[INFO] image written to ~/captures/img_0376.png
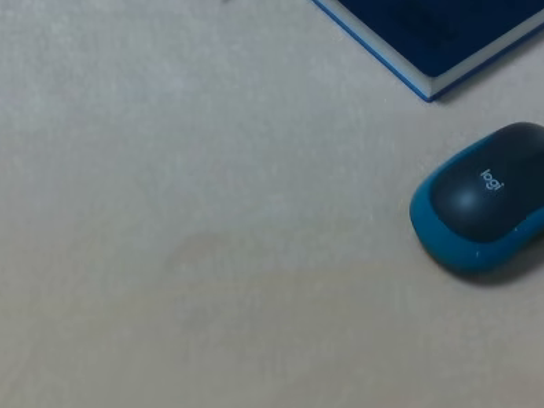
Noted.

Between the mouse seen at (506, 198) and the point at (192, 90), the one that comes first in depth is the mouse seen at (506, 198).
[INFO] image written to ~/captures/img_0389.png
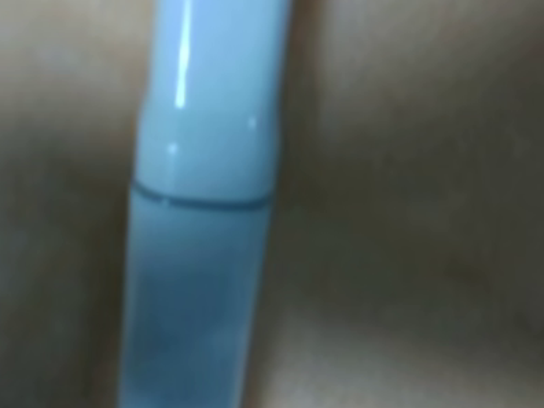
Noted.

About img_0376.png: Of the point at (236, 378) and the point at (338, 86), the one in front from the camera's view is the point at (236, 378).
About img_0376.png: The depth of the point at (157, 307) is thirty-nine centimetres.
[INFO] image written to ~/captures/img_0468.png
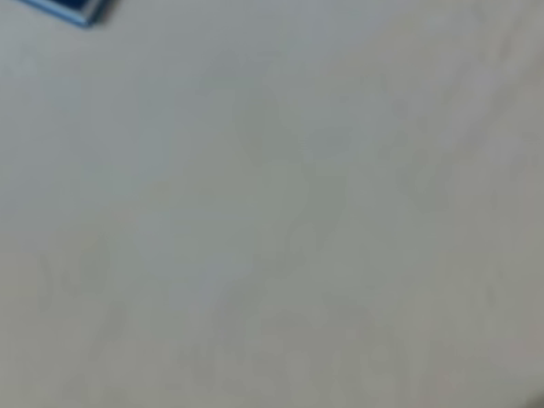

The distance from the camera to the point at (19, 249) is forty-one centimetres.
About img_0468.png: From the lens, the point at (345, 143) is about forty-three centimetres away.
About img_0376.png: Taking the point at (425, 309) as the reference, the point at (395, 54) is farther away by seven centimetres.
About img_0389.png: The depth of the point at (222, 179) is ten centimetres.
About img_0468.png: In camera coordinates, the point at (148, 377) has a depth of thirty-nine centimetres.
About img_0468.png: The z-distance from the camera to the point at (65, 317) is forty centimetres.
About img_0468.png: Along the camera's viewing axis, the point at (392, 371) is thirty-nine centimetres out.
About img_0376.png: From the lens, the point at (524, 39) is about forty-seven centimetres away.
